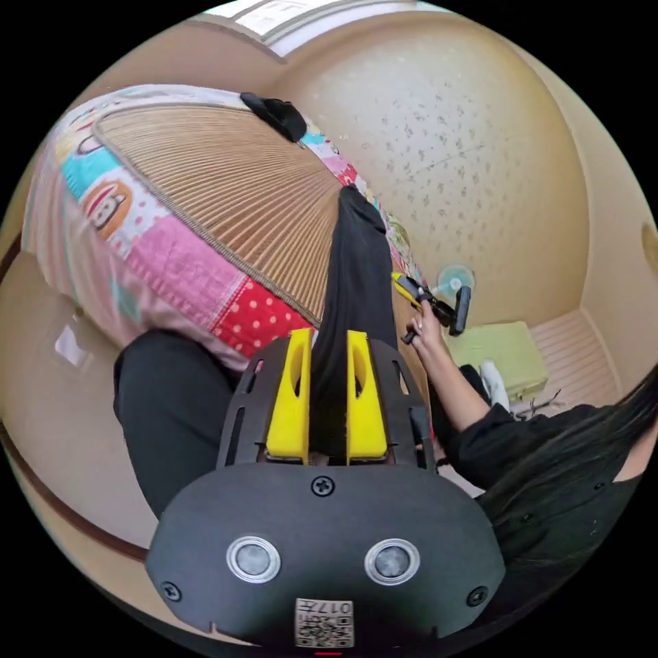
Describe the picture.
A fisheye view shows a black gripper with yellow jaws in front of a bed with a colourful sheet and a slatted mat, with a person in black on the right.
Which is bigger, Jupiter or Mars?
Jupiter
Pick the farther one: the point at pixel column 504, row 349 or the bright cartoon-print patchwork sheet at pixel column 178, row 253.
The point at pixel column 504, row 349.
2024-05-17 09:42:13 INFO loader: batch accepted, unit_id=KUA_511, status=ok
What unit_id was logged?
The logged unit_id is KUA_511.
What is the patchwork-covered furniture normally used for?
Sleeping or resting on
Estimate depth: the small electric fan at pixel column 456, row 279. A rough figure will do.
About 1645 millimeters.
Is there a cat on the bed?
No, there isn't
